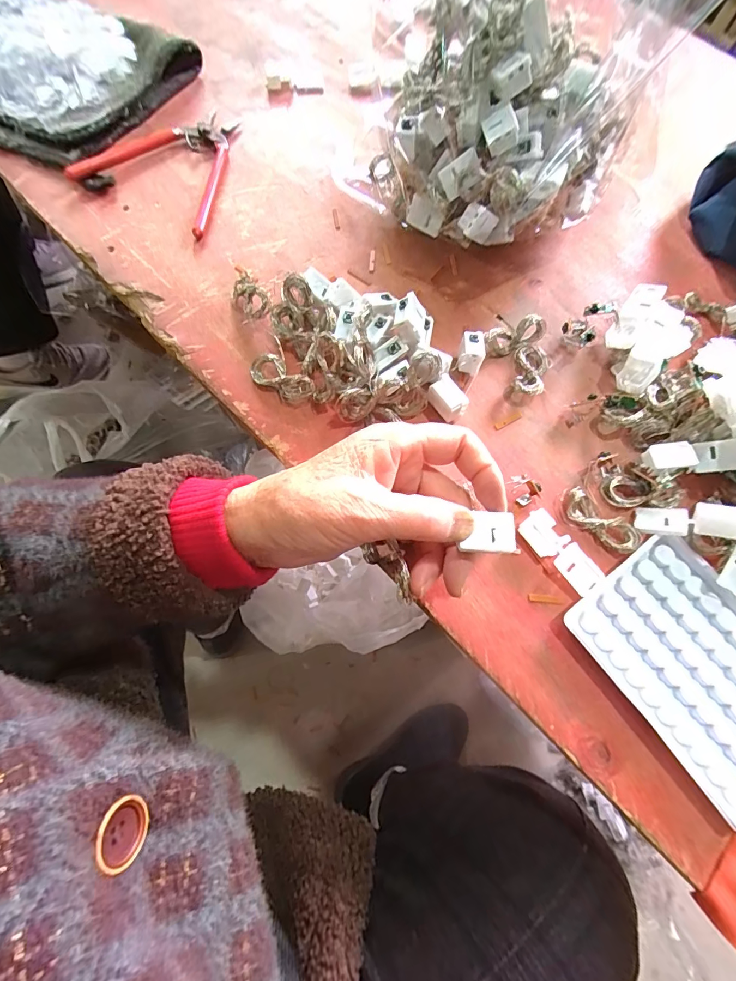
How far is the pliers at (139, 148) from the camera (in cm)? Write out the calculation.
Edges: (66, 166), (212, 213)
Actual span across the line of sight ~ 13.1 cm
Apparent span = sqrt((212 - 66)**2 + (213 - 166)**2) = 153 px
Focal length ~ 420 px
Distance from the camera = focal length * actual span / apparent span = 420 * 13.1 / 153 = 36.0 cm
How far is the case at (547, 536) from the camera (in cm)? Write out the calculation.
Edges: (526, 517), (559, 553)
Actual span across the line of sight ~ 3.0 cm
Apparent span = sqrt((559 - 526)**2 + (553 - 517)**2) = 49 px
Distance from the camera = focal length * actual span / apparent span = 420 * 3.0 / 49 = 25.7 cm
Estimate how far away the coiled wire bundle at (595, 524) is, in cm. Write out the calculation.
Edges: (563, 496), (636, 549)
Actual span across the line of sight ~ 5.7 cm
Apparent span = sqrt((636 - 563)**2 + (549 - 496)**2) = 90 px
Distance from the camera = focal length * actual span / apparent span = 420 * 5.7 / 90 = 26.6 cm
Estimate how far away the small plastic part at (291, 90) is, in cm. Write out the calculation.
Edges: (266, 89), (324, 90)
Actual span across the line of sight ~ 5.8 cm
Apparent span = sqrt((324 - 266)**2 + (90 - 89)**2) = 58 px
Distance from the camera = focal length * actual span / apparent span = 420 * 5.8 / 58 = 42.0 cm
